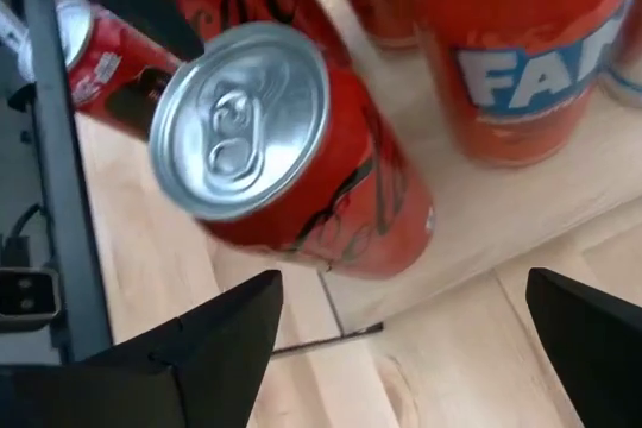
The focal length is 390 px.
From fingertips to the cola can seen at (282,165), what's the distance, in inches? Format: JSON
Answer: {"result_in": 1.9}
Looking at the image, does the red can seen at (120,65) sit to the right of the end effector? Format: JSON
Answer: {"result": false}
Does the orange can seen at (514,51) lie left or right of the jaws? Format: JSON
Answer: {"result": "right"}
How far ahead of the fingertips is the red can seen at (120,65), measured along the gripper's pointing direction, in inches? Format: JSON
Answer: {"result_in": 5.4}
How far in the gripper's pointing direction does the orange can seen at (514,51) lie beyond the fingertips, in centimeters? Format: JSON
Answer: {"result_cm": 1.5}
